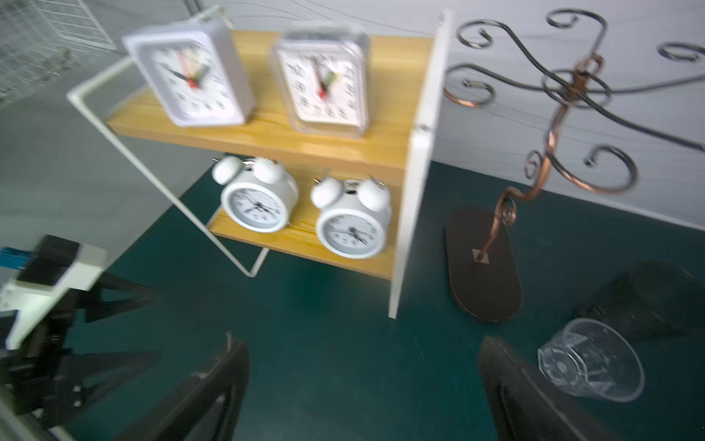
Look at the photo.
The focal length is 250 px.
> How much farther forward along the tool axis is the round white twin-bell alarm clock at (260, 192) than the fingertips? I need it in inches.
8.5 in
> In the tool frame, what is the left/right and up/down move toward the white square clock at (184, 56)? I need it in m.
left by 0.123 m and up by 0.104 m
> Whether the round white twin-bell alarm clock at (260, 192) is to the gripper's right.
no
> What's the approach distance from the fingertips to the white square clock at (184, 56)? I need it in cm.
13.4 cm
